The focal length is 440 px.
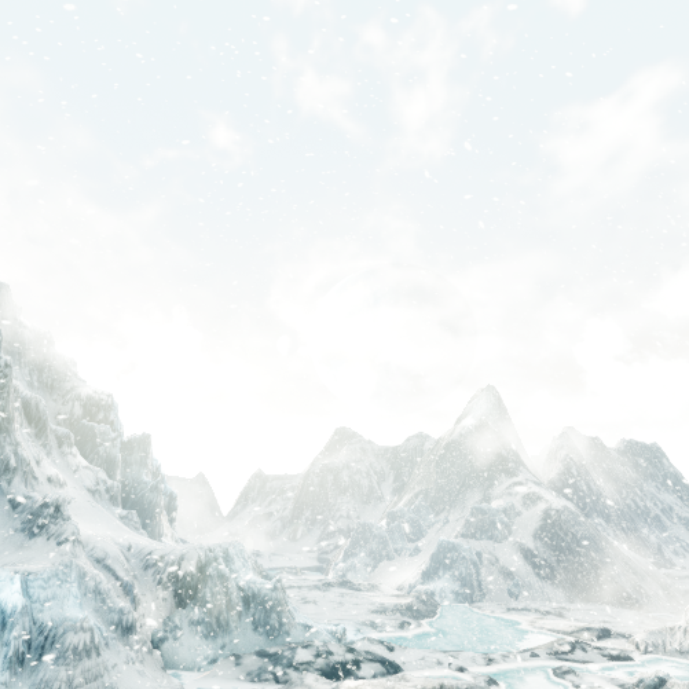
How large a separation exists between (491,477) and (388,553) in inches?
861

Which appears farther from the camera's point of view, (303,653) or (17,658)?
(303,653)

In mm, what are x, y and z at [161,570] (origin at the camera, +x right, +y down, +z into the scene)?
(-10141, 12563, 22816)

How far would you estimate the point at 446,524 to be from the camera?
65021 mm

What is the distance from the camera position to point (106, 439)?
38.1 m

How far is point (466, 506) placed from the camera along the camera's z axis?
2636 inches

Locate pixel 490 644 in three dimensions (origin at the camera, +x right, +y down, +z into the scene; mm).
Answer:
(9602, 20113, 29119)

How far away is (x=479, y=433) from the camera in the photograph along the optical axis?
8023 cm

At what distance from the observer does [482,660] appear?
2337 cm

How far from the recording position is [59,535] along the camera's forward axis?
20.0 m

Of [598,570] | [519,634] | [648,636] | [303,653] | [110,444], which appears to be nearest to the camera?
[303,653]

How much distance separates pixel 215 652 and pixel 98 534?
420 inches

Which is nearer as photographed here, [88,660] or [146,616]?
[88,660]

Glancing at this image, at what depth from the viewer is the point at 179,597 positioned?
876 inches

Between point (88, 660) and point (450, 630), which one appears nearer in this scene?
point (88, 660)

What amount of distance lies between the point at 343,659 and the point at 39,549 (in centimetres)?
1542

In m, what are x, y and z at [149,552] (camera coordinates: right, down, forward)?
(-11.58, 12.38, 24.40)

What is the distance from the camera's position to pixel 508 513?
191 ft

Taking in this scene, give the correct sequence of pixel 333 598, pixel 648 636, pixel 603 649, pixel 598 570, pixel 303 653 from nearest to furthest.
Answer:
pixel 303 653
pixel 603 649
pixel 648 636
pixel 333 598
pixel 598 570

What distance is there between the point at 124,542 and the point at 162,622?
6.25 meters

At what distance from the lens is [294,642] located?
70.6 ft

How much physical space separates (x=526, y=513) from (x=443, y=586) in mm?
19180

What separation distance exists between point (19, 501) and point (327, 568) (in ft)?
160
